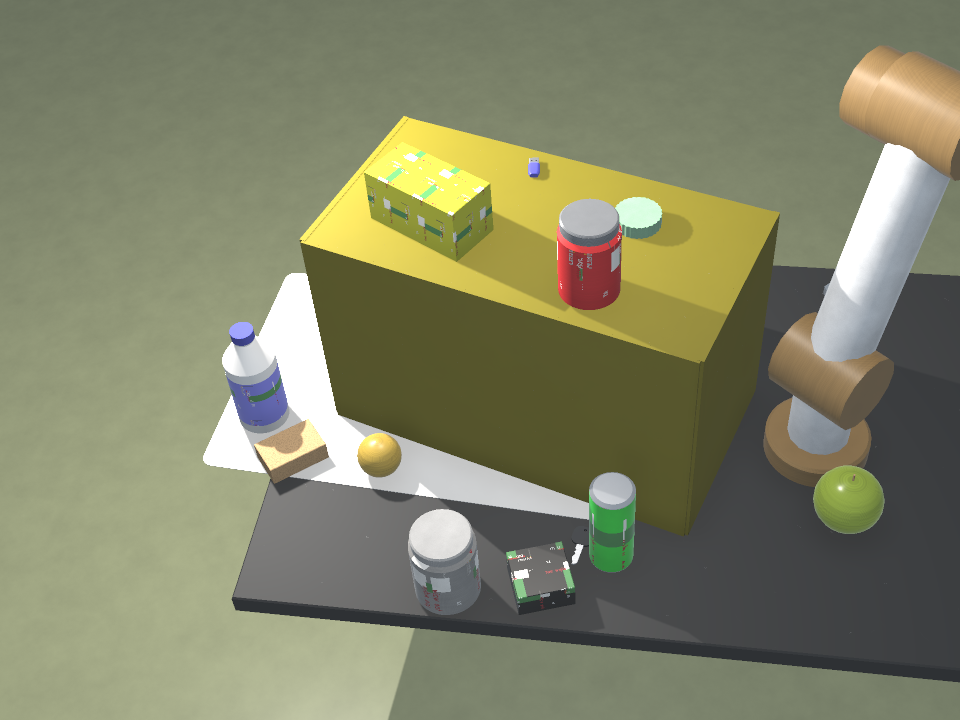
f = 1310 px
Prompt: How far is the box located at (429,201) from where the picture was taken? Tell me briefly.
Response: 1.47 m from the camera.

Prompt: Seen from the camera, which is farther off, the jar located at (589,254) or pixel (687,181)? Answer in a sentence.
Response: It's pixel (687,181).

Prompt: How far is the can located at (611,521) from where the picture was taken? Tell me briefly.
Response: Maybe 1.49 m.

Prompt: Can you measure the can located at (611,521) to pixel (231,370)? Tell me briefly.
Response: roughly 0.53 m

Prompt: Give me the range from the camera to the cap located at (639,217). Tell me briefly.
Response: Approximately 1.51 m.

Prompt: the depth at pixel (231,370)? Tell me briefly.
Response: 1.68 m from the camera.

